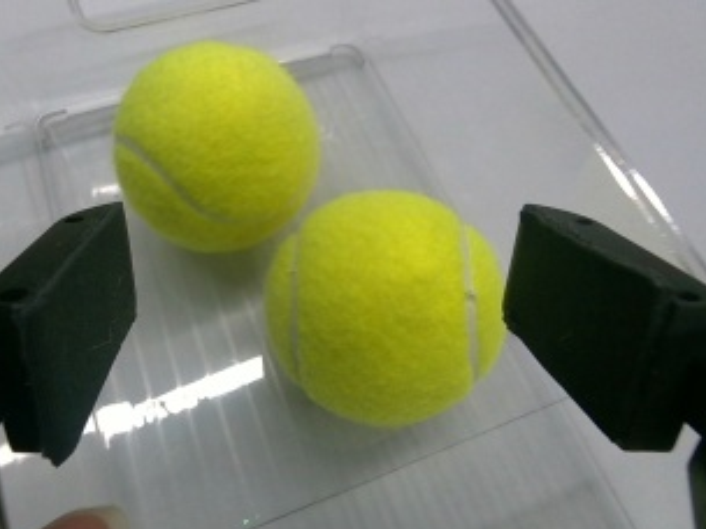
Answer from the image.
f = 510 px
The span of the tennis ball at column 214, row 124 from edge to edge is 62 mm.
